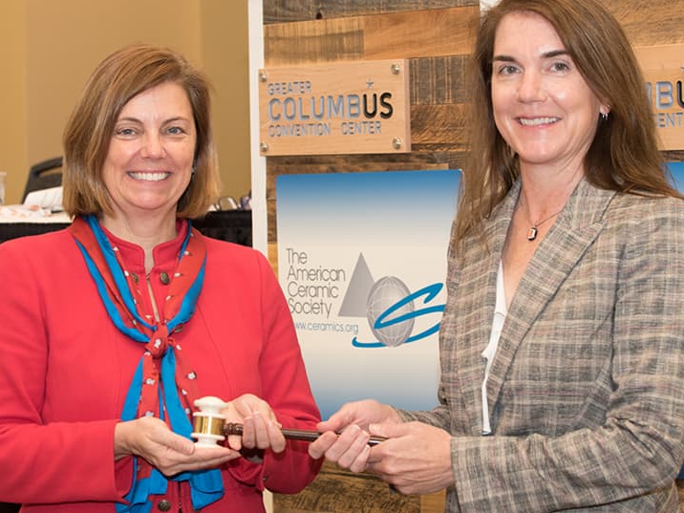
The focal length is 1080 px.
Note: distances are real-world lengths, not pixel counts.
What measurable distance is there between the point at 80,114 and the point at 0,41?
14.8 ft

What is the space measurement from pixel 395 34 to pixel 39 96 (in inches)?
158

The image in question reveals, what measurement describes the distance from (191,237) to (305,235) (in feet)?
2.21

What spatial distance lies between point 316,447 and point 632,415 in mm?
553

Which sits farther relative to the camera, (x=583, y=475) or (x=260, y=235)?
(x=260, y=235)

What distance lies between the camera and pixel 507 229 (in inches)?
75.7

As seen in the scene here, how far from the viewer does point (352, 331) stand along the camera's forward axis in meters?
2.72

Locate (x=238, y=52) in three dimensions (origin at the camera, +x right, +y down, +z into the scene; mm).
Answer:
(-661, -1303, 6861)

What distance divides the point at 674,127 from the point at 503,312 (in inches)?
30.6

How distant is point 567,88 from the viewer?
1757 millimetres

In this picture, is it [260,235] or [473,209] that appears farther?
[260,235]

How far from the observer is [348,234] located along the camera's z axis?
2.73 meters

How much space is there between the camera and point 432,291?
103 inches

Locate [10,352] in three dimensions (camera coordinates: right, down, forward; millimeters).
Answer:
(-567, 164, 1844)

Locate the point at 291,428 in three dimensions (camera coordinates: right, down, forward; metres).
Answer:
(-0.09, 0.32, 2.01)

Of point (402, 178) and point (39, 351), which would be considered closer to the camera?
point (39, 351)

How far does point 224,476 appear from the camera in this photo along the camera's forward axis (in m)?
1.98

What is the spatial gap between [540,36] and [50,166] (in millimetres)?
3602

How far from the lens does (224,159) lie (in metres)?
6.98

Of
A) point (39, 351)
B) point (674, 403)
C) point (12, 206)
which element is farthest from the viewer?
point (12, 206)

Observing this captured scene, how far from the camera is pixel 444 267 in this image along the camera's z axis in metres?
2.62

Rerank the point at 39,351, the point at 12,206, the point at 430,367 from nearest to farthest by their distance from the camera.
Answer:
1. the point at 39,351
2. the point at 430,367
3. the point at 12,206

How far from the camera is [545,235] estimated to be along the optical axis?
1.81 metres
